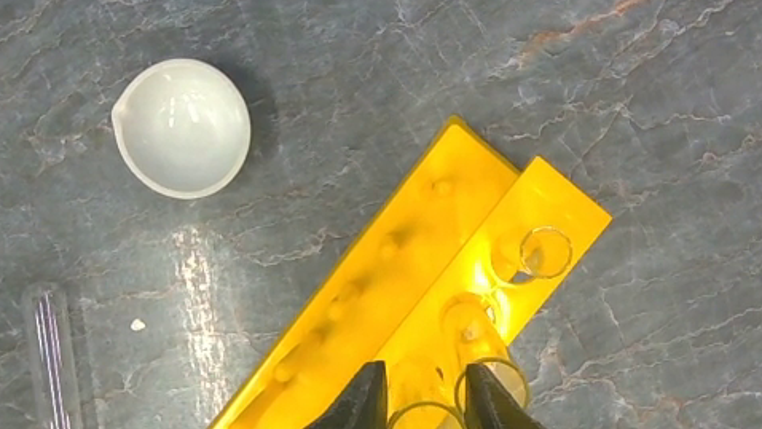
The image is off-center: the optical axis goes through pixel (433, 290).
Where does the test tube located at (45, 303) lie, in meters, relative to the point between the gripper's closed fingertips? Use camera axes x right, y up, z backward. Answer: (-0.204, 0.013, -0.179)
